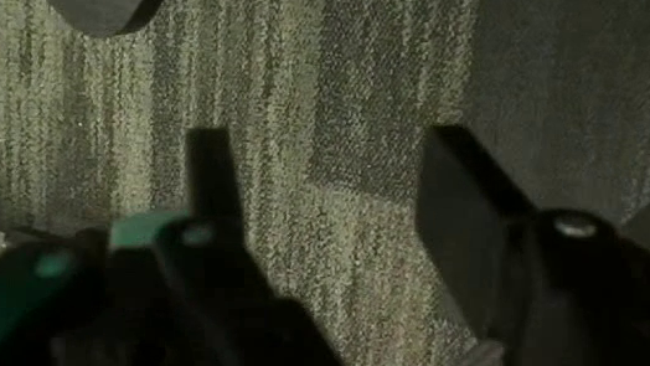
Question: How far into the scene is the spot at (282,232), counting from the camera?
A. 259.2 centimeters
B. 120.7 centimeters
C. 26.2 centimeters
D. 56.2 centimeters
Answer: B

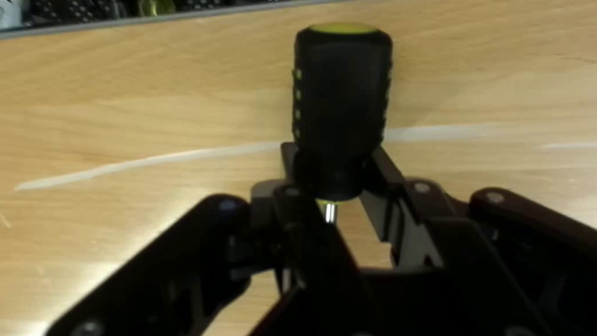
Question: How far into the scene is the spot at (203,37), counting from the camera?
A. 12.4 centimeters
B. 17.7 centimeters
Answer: B

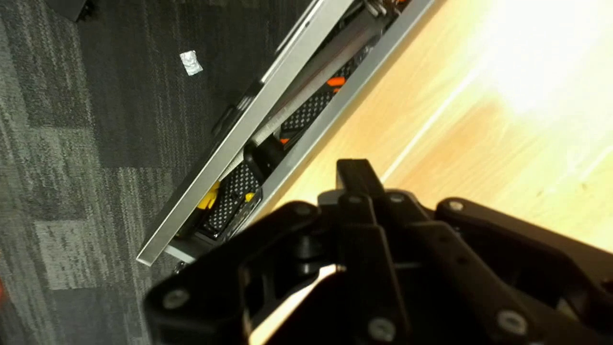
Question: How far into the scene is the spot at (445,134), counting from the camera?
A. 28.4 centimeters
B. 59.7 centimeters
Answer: A

